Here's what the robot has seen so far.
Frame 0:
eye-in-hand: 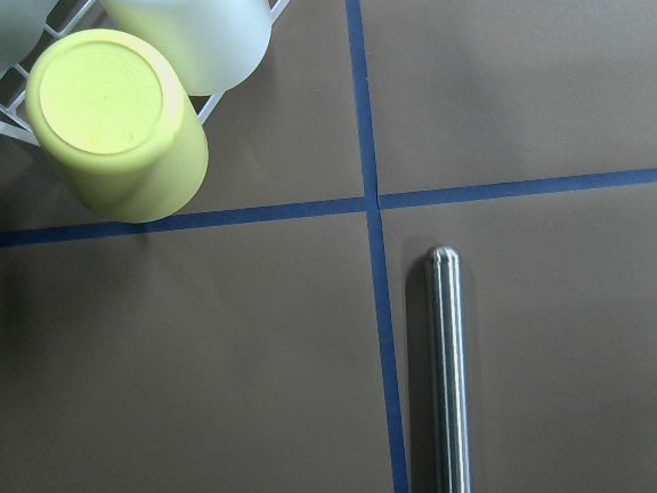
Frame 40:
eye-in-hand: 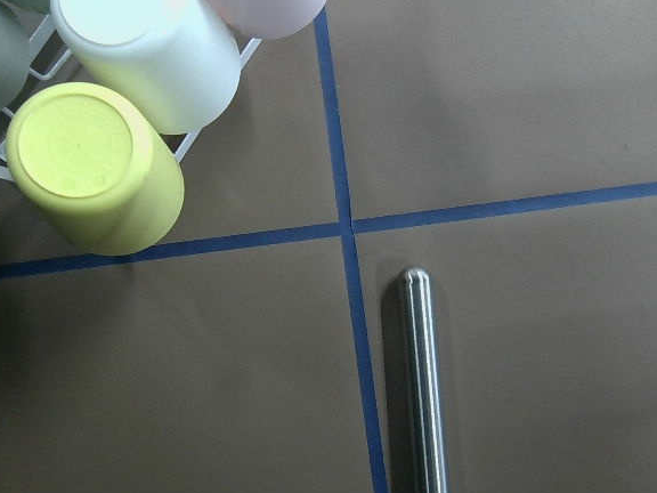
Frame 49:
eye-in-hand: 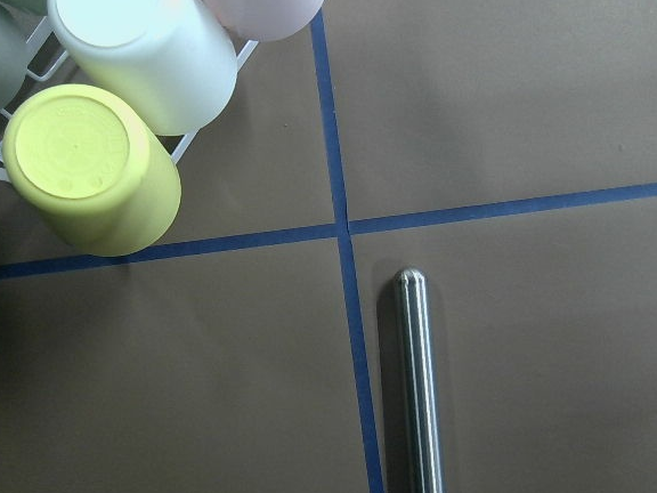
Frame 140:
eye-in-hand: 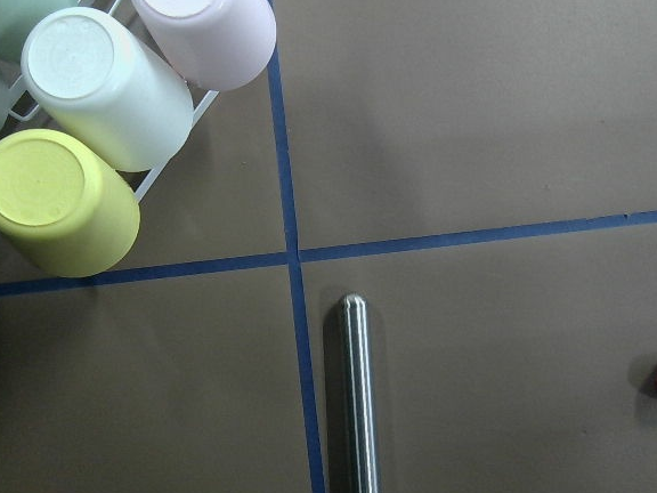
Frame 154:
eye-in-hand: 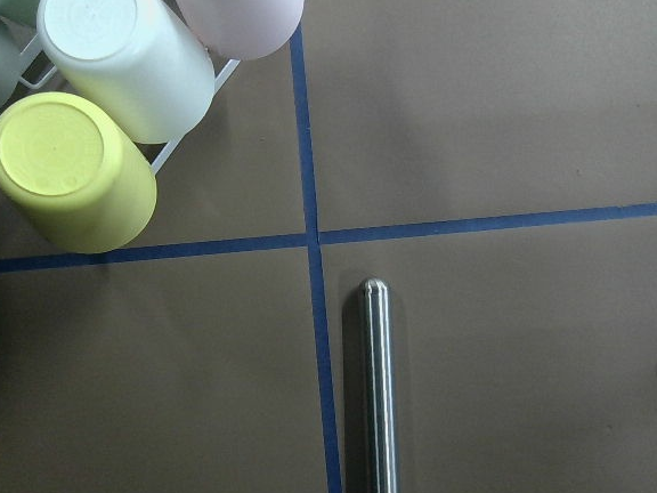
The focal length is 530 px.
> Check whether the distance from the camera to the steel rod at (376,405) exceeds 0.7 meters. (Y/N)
N.
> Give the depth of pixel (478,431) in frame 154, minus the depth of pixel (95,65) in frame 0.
0.191 meters.
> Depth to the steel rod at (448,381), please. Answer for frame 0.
0.343 meters.
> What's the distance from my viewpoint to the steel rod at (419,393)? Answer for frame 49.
0.357 meters.
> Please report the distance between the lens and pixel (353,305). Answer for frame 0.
0.358 meters.
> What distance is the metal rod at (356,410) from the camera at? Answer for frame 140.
0.389 meters.
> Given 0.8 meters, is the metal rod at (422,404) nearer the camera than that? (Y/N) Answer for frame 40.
Y.
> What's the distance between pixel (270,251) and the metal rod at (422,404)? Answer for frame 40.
0.147 meters.
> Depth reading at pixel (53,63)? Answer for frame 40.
0.371 meters.
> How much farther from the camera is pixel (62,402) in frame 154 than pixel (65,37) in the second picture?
0.167 meters.
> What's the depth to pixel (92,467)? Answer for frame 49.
0.369 meters.
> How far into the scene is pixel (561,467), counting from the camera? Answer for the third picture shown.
0.372 meters.
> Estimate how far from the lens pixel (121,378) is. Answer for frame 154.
0.388 meters.
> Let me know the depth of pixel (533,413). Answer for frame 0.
0.359 meters.
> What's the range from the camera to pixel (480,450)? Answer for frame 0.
0.359 meters.
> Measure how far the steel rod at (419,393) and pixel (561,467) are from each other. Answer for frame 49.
0.118 meters.
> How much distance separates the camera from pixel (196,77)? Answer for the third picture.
0.257 meters.
